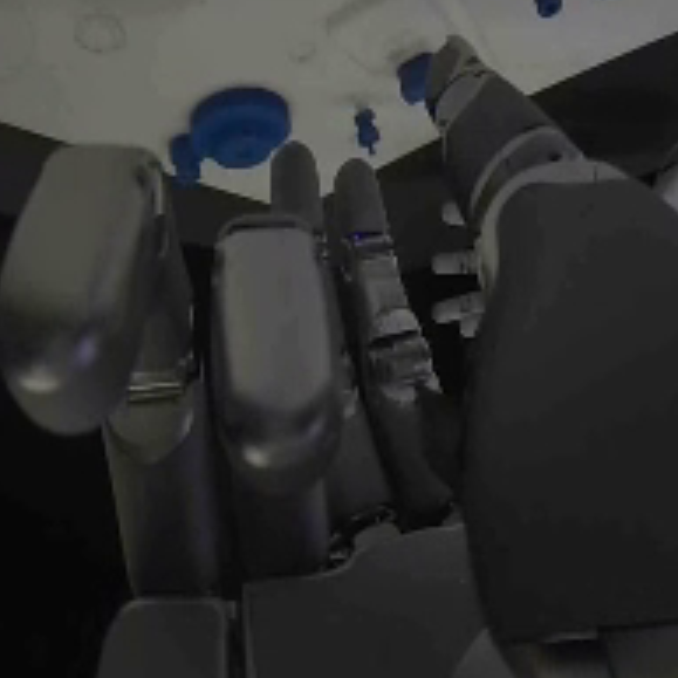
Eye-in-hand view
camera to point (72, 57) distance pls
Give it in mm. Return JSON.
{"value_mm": 195}
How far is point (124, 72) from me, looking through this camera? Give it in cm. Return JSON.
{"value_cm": 21.4}
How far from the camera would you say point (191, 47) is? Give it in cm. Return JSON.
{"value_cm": 21.0}
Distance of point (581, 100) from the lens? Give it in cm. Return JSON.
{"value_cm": 33.6}
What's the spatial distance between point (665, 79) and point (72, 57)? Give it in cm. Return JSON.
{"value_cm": 44.2}
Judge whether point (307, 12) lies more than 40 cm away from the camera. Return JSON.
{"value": false}
